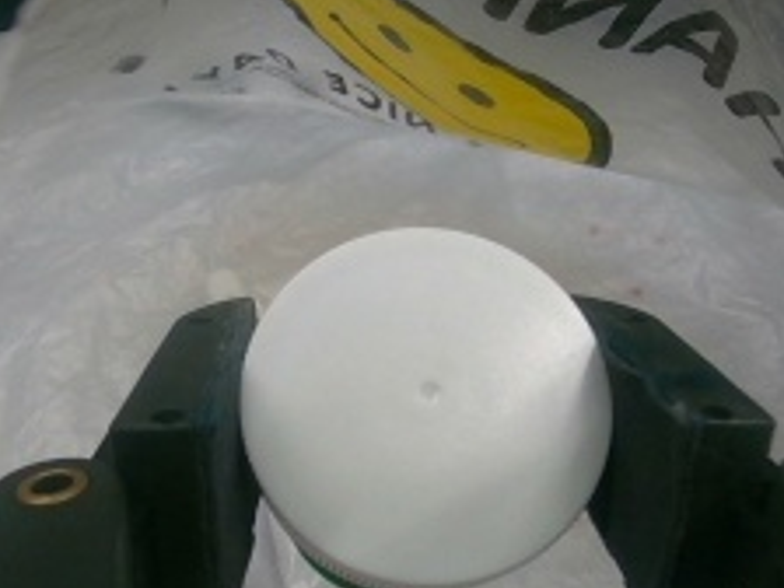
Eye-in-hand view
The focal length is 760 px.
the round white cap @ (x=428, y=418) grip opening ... 3.7 centimeters.
